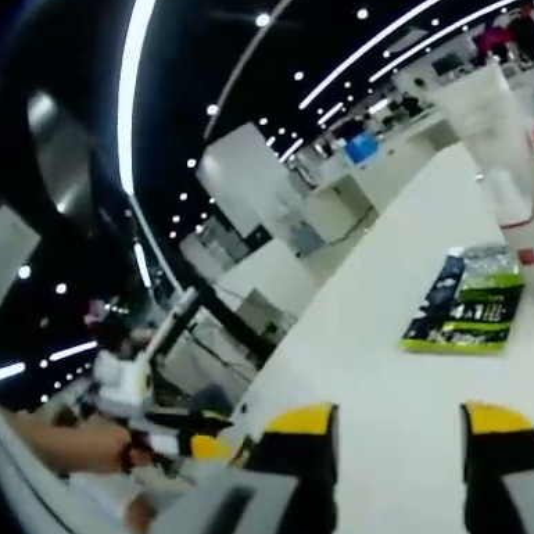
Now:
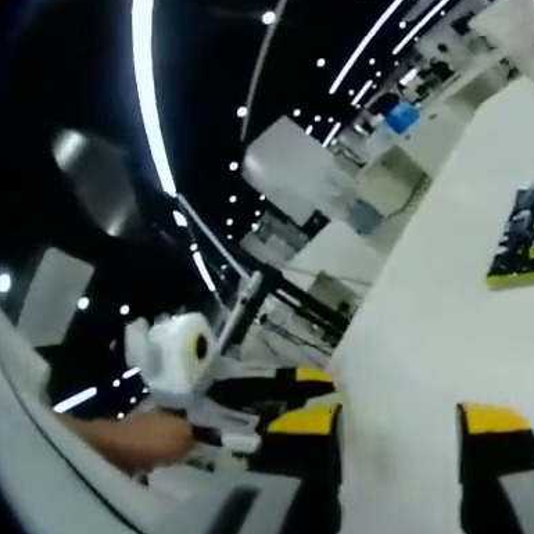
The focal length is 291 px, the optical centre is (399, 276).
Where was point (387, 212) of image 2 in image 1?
[328, 239]
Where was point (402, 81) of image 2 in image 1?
[371, 109]
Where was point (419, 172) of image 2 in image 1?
[367, 203]
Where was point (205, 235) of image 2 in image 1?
[147, 237]
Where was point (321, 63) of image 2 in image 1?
[298, 76]
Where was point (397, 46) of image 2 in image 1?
[375, 74]
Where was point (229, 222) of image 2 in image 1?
[175, 219]
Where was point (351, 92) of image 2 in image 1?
[320, 111]
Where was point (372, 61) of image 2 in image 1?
[347, 84]
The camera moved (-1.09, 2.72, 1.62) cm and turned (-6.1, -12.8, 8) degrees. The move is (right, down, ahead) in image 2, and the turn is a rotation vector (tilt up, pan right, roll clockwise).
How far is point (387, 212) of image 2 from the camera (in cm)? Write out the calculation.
In image 1: (328, 239)
Lens distortion: small
Corrected for the turn = (328, 239) rotated by (6.1, 12.8, -8) degrees = (387, 214)
Parallax in y = 214 - 212 = 2 px, too small to triangulate
Depth by eye: about 373.2 cm
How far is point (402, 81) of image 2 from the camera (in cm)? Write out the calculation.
In image 1: (371, 109)
Lens distortion: too large to triangulate
Depth by eye: about 474.6 cm
